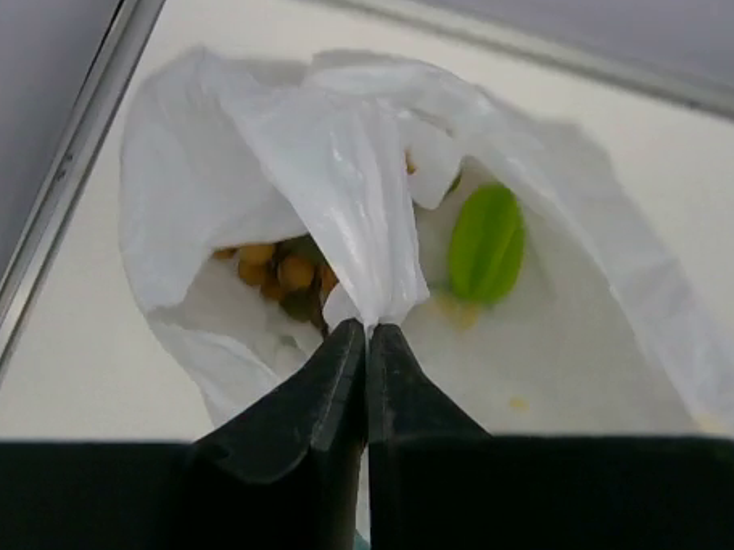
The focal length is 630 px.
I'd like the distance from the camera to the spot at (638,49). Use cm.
56.0 cm
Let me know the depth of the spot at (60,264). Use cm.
49.7 cm
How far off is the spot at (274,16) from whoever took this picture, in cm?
56.5 cm
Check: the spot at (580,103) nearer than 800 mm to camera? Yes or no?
yes
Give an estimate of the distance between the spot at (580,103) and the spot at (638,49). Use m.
0.078 m
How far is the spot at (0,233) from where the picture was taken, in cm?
51.7 cm
